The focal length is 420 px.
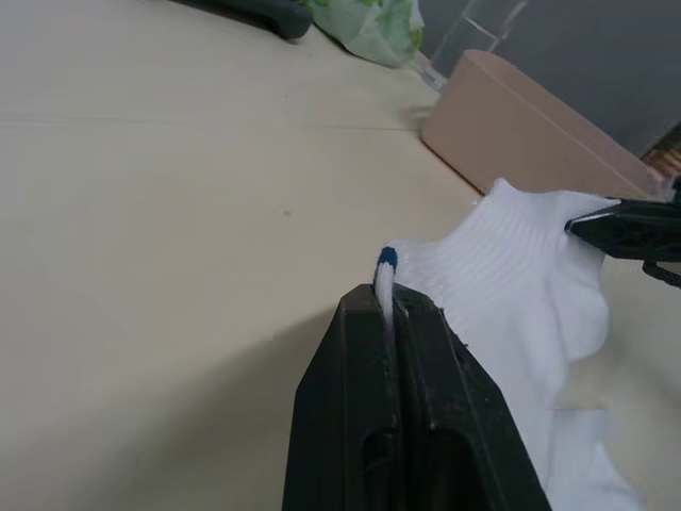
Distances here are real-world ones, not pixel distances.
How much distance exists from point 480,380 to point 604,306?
6.50 inches

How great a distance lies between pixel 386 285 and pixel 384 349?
21 mm

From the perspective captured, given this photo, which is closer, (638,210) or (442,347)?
(442,347)

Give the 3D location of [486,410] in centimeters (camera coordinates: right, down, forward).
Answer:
(2.1, 2.2, 6.0)

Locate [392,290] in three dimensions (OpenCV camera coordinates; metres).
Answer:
(0.011, 0.007, 0.085)

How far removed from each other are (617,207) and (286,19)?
385mm

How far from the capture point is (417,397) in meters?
0.060

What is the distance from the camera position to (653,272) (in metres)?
0.256

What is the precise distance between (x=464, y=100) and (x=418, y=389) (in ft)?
1.414

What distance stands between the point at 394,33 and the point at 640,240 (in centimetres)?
48.1

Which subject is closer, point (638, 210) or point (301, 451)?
point (301, 451)

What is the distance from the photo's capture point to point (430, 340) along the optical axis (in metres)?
0.069

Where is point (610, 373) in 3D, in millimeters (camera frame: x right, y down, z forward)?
(219, 95, 334)

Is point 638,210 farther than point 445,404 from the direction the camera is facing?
Yes

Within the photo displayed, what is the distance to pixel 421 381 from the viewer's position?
0.202 feet

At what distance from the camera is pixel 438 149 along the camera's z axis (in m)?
0.465

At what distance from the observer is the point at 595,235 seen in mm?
211

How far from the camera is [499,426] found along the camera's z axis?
5.9 centimetres

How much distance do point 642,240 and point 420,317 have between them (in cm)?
20.4

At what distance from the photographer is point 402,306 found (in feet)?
0.255

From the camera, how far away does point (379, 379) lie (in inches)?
2.42
